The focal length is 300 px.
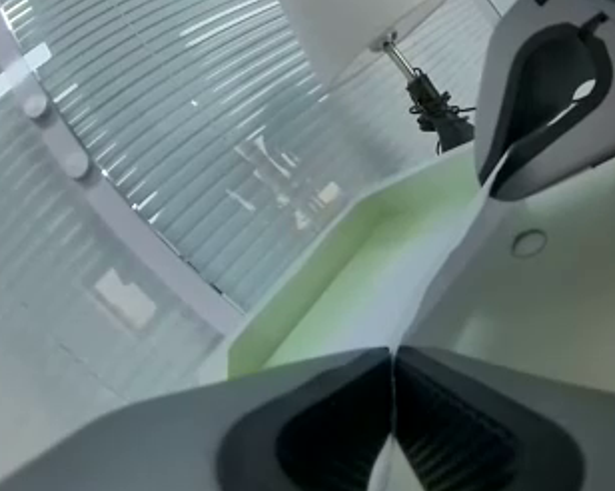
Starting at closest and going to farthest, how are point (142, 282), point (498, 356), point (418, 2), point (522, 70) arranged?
point (522, 70), point (498, 356), point (418, 2), point (142, 282)

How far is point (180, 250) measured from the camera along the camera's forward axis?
1.225 feet

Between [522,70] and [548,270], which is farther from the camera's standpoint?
[548,270]

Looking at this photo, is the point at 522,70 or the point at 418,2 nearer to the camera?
the point at 522,70

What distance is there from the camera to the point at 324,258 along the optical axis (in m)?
0.352

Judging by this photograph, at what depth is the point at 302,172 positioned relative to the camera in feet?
1.403

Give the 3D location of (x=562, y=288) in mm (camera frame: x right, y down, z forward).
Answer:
(133, 28, 125)

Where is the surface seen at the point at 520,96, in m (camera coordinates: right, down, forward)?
(0.100, -0.071, 0.109)

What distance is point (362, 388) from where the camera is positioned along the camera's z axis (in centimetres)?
9.6

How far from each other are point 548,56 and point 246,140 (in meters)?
0.369

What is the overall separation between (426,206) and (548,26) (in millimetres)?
226

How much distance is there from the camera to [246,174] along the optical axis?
40.2 centimetres

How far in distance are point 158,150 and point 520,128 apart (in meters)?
0.387

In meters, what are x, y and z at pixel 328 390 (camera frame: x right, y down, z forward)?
(0.004, 0.041, 0.083)

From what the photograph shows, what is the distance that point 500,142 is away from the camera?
120 millimetres

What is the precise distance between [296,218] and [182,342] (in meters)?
0.211

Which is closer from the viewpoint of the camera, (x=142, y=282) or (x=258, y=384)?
(x=258, y=384)

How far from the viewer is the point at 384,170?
46.8 centimetres

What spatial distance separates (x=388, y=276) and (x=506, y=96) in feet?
0.687

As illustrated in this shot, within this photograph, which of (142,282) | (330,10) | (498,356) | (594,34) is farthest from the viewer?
(142,282)

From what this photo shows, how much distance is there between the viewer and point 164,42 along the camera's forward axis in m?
0.358

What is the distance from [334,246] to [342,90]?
270mm

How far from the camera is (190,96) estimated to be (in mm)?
376
